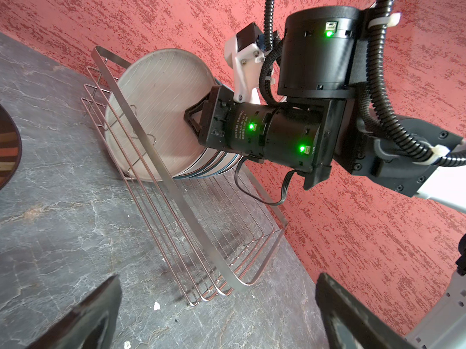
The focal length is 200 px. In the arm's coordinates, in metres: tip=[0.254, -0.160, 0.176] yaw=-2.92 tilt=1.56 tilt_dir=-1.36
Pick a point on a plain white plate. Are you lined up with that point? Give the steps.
Plain white plate: at (158, 105)
Where the gripper would land if lowered vertically: below the picture
Error right in the picture ~ -0.092 m
Error up in the picture ~ 0.283 m
Picture right, in the arm's axes = (cos(yaw), sin(yaw)) = (cos(-2.92), sin(-2.92)) = (-0.976, -0.220)
Picture up, in the arm's axes = (-sin(yaw), cos(yaw)) = (0.220, -0.976)
Move = error right * picture right + error up * picture up = -0.092 * (-0.976, -0.220) + 0.283 * (0.220, -0.976) = (0.152, -0.256) m
Target = tip + move = (0.254, -0.160) + (0.152, -0.256) = (0.406, -0.416) m
Distance to move = sqrt(0.152**2 + (-0.256)**2) = 0.298 m
Lined up (within 0.02 m)? 0.298 >= 0.02, so no
